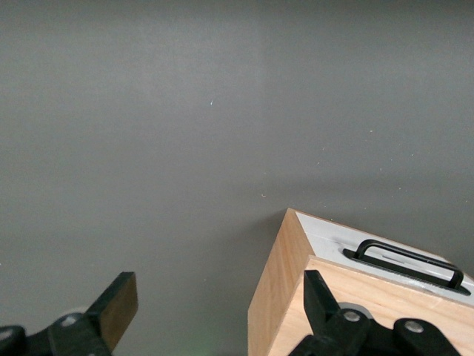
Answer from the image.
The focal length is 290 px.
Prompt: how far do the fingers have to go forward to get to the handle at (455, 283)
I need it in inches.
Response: 10.2 in

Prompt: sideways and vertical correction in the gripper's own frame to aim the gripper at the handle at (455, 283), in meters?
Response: Right by 0.337 m, down by 0.116 m

